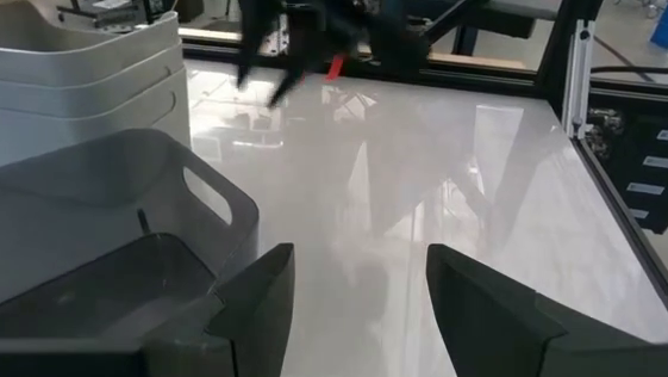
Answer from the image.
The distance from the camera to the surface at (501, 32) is 81.8 cm.
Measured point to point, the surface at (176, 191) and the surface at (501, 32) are 79.5 cm apart.
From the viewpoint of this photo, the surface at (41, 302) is 23.5 cm away.
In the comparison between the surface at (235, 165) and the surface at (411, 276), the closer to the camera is the surface at (411, 276).
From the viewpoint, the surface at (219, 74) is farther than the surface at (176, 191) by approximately 31.0 cm.
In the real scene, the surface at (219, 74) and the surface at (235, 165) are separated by 25.5 cm, point to point.
